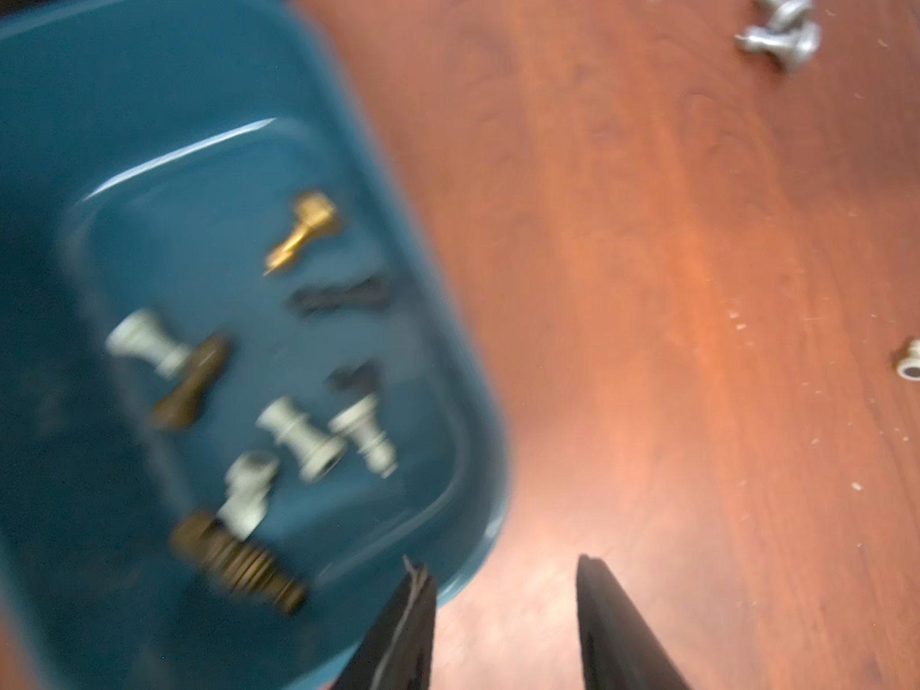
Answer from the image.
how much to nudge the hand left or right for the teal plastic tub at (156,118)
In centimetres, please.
Looks like 16.9 centimetres to the left.
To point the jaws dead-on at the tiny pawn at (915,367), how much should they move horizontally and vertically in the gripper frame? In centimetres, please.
It's 25.4 centimetres to the right and 3.0 centimetres down in the gripper's frame.
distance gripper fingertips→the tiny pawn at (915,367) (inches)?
Distance is 11.7 inches.
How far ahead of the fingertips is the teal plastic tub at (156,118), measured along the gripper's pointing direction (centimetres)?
Approx. 14.8 centimetres.
